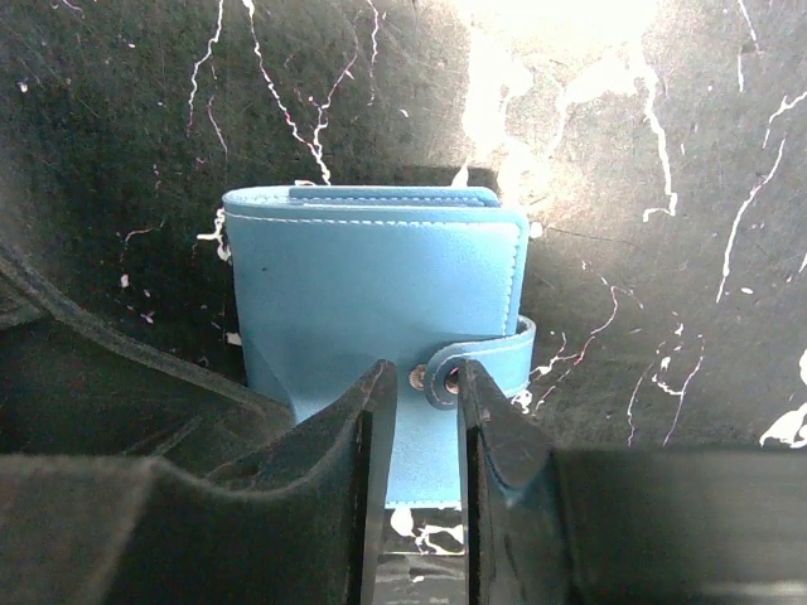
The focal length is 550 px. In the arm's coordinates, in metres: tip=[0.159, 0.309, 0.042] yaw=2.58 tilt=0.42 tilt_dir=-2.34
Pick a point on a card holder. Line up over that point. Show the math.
Card holder: at (378, 270)
Where the gripper would land: (422, 366)
Error right in the image ~ -0.010 m
Error up in the image ~ 0.028 m
Image right, in the arm's axes = (cos(yaw), sin(yaw)) = (cos(2.58), sin(2.58)) = (-0.846, 0.533)
Image up, in the arm's axes = (-sin(yaw), cos(yaw)) = (-0.533, -0.846)
Move = error right * image right + error up * image up = -0.010 * (-0.846, 0.533) + 0.028 * (-0.533, -0.846) = (-0.006, -0.029) m
New position = tip + move = (0.159, 0.309) + (-0.006, -0.029) = (0.153, 0.280) m
Distance to move = sqrt((-0.006)**2 + (-0.029)**2) = 0.030 m
Lined up before the move (within 0.02 m)? 0.030 >= 0.02, so no
